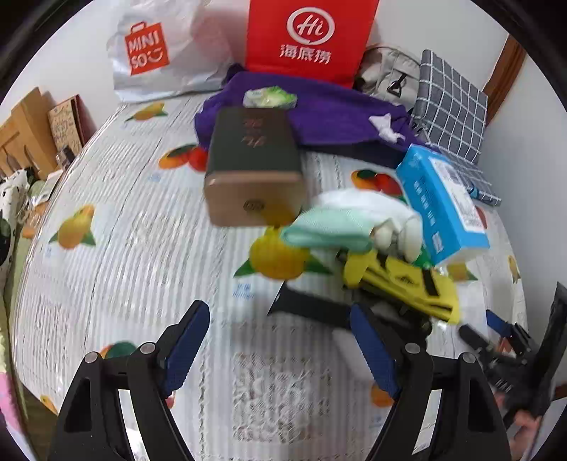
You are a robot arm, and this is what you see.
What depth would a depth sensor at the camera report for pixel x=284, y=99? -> approximately 28.8 centimetres
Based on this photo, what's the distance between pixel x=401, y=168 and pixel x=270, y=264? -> approximately 23.6 centimetres
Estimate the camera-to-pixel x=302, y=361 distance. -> approximately 15.6 centimetres
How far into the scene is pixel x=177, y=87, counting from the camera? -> approximately 28.4 centimetres
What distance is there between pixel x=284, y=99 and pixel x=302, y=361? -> approximately 34.9 centimetres
